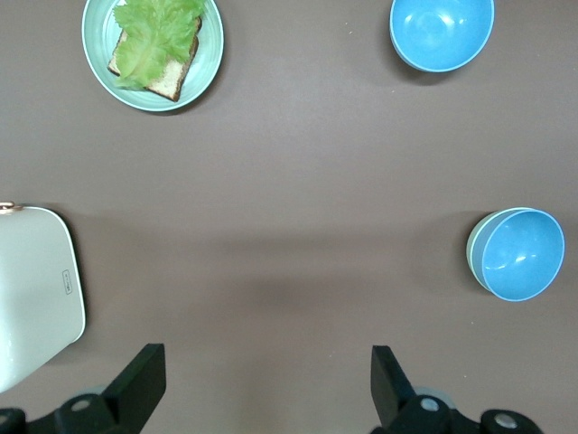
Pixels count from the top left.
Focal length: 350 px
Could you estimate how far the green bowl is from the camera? About 516mm
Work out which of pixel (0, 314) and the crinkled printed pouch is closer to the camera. Not in view
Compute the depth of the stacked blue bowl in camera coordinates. About 533mm
